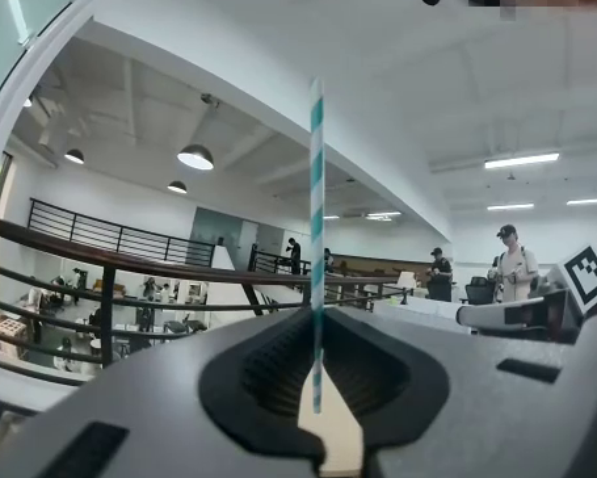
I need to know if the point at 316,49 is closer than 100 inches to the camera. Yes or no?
Yes.

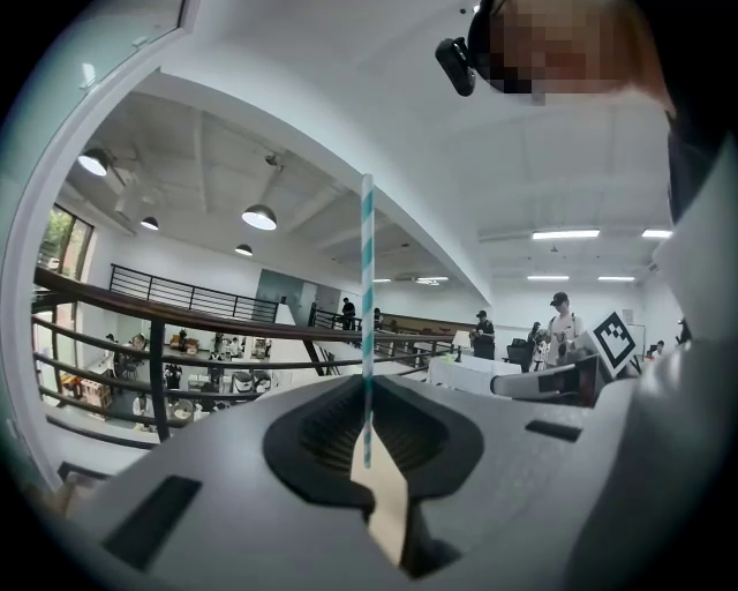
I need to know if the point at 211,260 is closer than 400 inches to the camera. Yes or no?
Yes.

